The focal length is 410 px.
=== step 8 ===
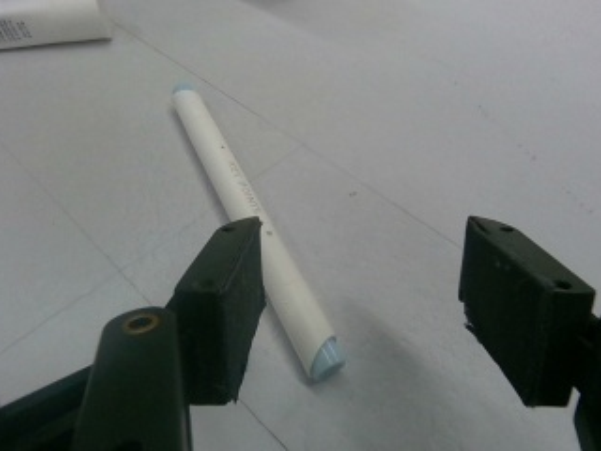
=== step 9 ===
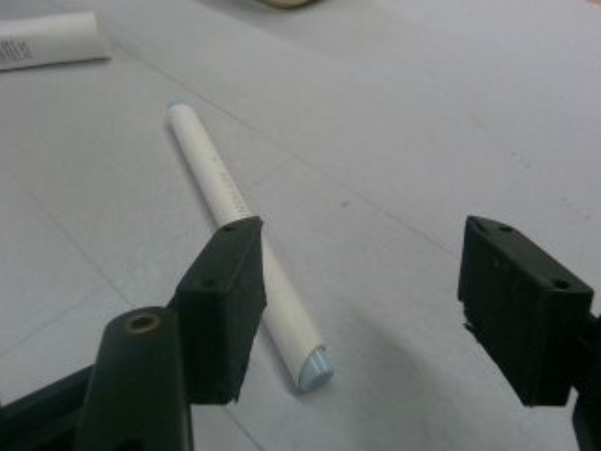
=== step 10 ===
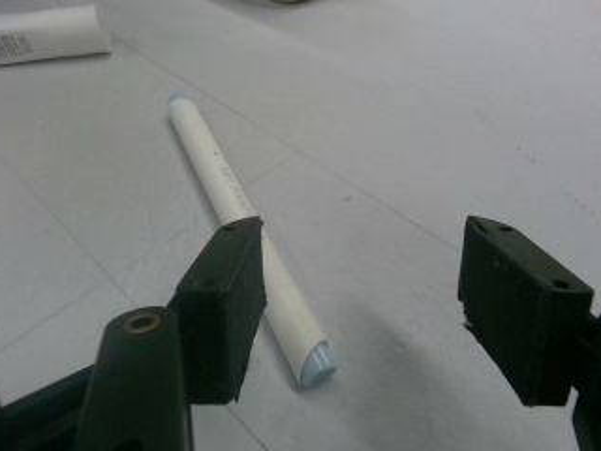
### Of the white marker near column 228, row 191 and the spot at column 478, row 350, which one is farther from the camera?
The white marker near column 228, row 191.

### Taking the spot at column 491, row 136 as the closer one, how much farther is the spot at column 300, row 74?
Around 35mm.

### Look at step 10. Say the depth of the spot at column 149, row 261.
Around 147mm.

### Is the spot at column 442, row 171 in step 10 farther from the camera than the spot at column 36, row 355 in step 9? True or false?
True.

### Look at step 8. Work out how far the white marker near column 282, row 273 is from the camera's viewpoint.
Around 131mm.

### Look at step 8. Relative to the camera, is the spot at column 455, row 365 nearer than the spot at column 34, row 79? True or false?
True.

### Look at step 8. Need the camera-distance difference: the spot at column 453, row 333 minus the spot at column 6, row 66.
Around -87mm.

